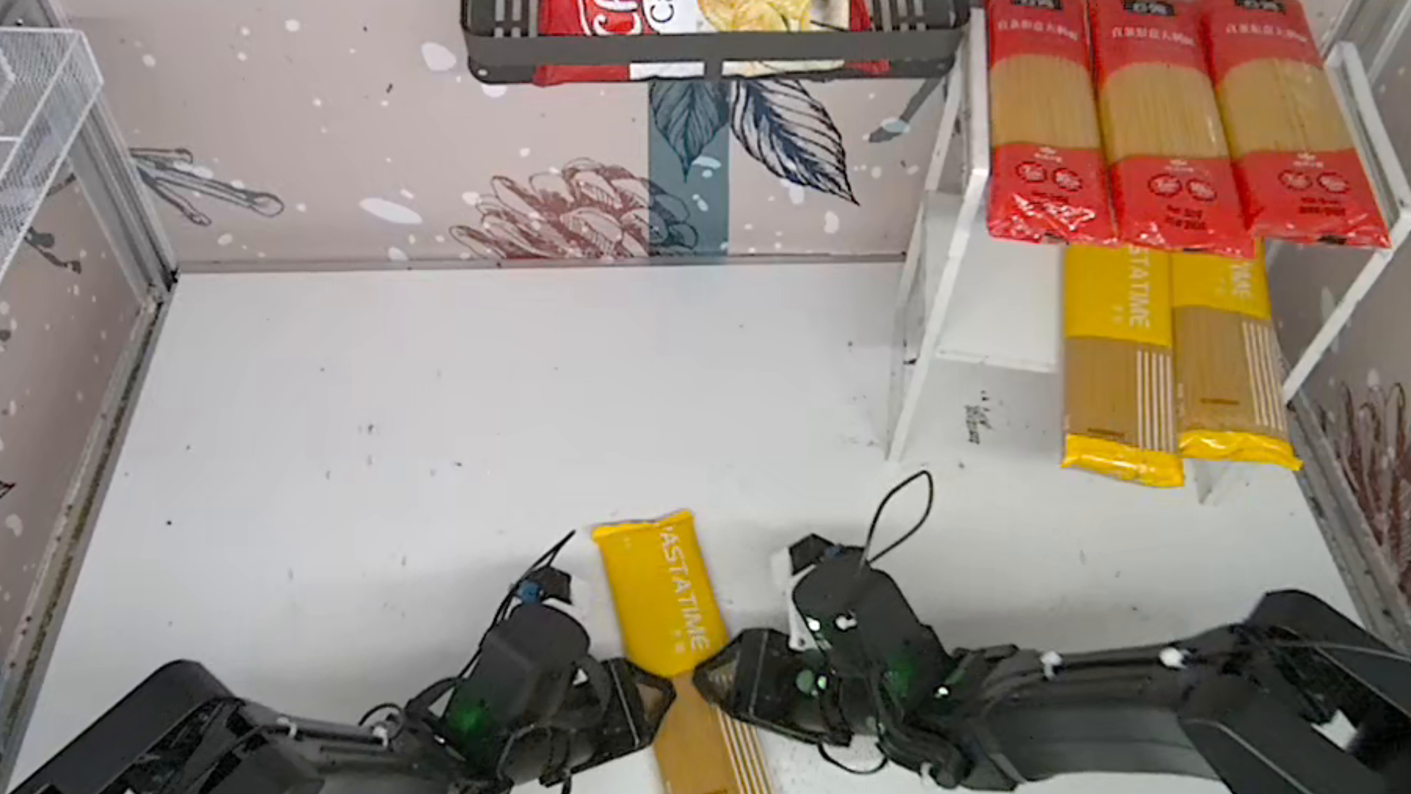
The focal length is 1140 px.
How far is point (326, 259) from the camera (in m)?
1.276
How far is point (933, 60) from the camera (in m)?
0.934
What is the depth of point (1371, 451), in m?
1.071
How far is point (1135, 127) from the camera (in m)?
0.827
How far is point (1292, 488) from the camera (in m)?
1.058
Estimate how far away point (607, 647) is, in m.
0.952
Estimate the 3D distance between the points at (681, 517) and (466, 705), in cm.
34.3
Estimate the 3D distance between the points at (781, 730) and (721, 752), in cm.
6.6
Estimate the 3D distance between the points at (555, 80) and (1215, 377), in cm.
57.5
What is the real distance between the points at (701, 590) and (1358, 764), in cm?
53.5
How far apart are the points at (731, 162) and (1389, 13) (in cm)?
60.9
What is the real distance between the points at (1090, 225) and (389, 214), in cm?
73.8
